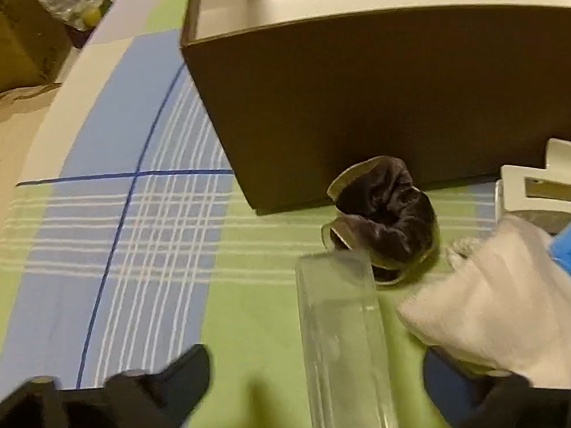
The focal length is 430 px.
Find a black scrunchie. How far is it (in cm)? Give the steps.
Location: (388, 219)
Opposite edges: (339, 175), (417, 266)
Size in pixels = √((417 − 339)² + (266 − 175)²) = 120 px
True size ≈ 6.0 cm
Depth = focal length × true size ÷ size in pixels = 430 × 6.0 ÷ 120 = 21.5 cm
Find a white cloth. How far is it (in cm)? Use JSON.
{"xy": [509, 310], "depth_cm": 15.4}
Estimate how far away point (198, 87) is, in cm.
16.2
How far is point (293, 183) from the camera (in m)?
0.230
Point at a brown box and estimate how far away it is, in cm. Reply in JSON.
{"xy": [449, 30], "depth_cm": 14.8}
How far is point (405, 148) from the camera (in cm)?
21.3
